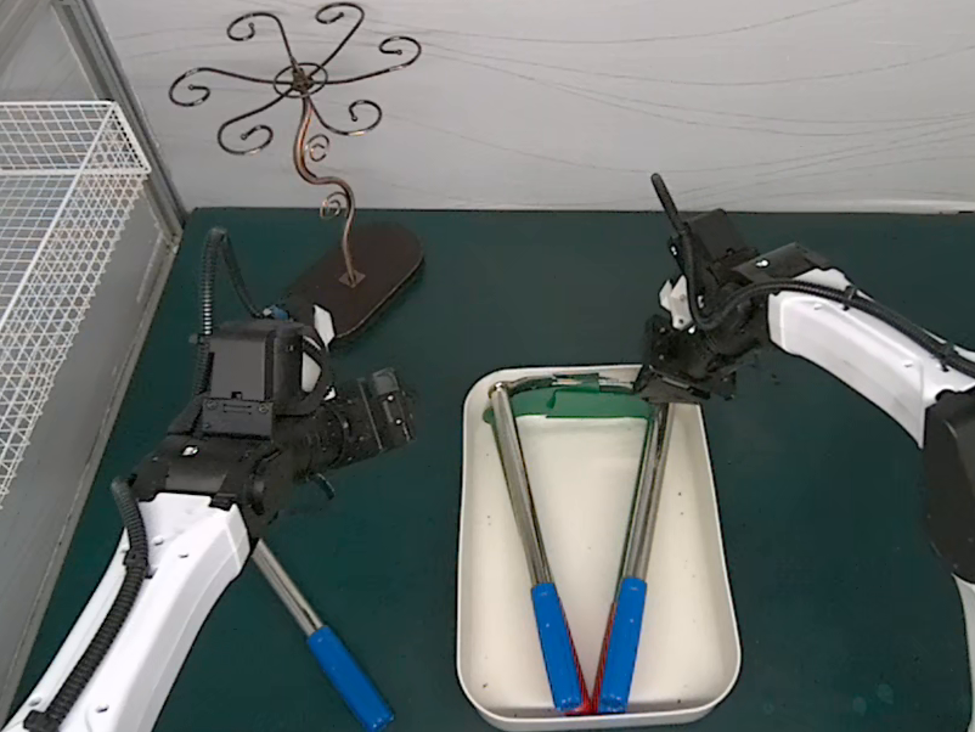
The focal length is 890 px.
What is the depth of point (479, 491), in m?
0.96
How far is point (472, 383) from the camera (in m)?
0.97
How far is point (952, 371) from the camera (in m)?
0.59
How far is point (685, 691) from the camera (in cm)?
84.3
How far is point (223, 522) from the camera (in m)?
0.54
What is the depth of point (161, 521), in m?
0.53
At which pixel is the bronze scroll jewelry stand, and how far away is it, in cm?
(328, 61), 94.8 cm
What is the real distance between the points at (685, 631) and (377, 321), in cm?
52.3
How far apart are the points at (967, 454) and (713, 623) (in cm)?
41.1
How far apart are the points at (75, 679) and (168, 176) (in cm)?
88.7
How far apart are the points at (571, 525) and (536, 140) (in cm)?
50.3
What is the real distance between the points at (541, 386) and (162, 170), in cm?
60.5
